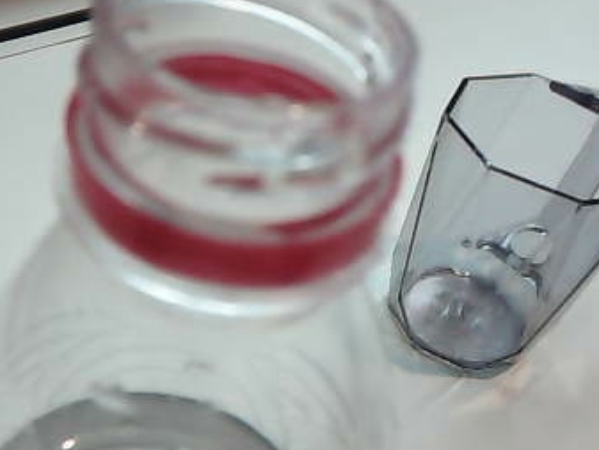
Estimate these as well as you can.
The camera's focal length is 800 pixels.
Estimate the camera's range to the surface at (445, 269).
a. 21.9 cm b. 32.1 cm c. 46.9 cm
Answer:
b.
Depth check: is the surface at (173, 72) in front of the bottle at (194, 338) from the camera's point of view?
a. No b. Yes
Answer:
a.
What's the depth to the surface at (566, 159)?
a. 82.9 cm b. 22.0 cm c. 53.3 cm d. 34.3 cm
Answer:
d.
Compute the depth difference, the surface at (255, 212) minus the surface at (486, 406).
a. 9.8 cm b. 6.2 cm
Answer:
b.
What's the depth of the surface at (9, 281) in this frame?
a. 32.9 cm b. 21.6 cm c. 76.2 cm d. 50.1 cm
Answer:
a.
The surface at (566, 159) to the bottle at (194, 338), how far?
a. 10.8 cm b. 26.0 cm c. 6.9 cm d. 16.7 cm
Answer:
d.
